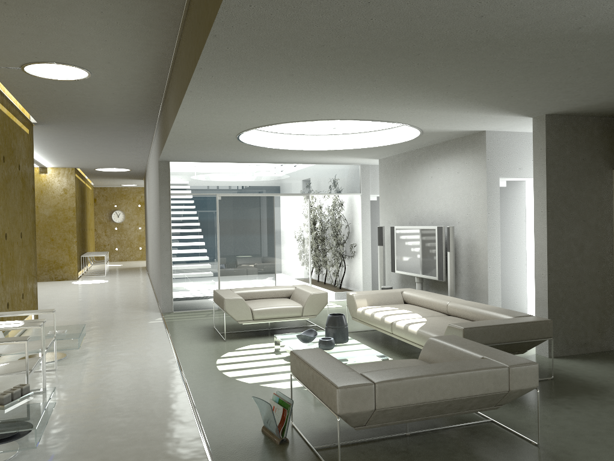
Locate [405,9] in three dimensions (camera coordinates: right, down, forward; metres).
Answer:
(0.53, -1.20, 2.89)

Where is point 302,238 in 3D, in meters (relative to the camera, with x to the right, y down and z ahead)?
(-0.09, 0.14, 10.26)

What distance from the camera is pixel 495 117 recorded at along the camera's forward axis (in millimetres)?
6030

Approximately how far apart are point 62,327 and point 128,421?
116 inches

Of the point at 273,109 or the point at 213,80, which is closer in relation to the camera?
the point at 213,80

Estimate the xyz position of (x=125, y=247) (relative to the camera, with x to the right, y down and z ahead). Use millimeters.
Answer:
(-8008, 758, 23588)

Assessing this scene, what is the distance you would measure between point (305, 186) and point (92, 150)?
17.3 feet

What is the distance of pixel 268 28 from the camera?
314 centimetres

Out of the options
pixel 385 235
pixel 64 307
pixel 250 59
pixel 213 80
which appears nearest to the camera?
pixel 250 59

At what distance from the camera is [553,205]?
19.5ft

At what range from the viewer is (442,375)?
3390 millimetres

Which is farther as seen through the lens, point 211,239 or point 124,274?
point 124,274

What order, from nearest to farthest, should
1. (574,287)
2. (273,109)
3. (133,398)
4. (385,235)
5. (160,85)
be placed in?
(133,398)
(273,109)
(574,287)
(160,85)
(385,235)

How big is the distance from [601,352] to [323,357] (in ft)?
13.0

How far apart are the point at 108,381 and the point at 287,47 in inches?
149

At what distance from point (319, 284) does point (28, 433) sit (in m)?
9.15

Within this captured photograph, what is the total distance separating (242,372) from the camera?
5.58 metres

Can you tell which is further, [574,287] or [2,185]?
[2,185]

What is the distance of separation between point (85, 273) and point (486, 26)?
17166mm

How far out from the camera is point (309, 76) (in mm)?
4173

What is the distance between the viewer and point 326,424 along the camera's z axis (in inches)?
162

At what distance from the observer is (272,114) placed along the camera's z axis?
5.59 metres

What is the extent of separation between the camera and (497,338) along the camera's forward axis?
16.2 ft
